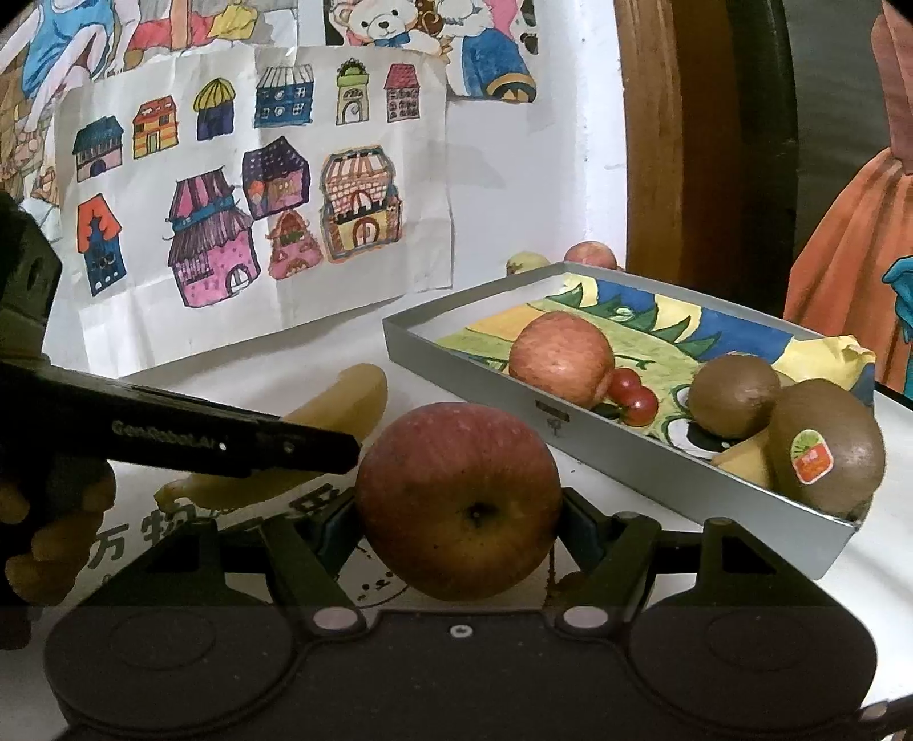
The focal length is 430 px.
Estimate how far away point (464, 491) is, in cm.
10.7
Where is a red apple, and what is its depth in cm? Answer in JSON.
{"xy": [459, 501], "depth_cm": 10.7}
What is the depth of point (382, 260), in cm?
39.1
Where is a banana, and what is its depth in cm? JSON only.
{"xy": [348, 399], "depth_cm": 20.4}
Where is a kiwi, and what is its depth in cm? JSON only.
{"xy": [736, 393], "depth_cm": 19.7}
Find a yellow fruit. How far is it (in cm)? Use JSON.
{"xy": [742, 461], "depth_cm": 17.1}
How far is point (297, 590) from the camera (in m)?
0.06
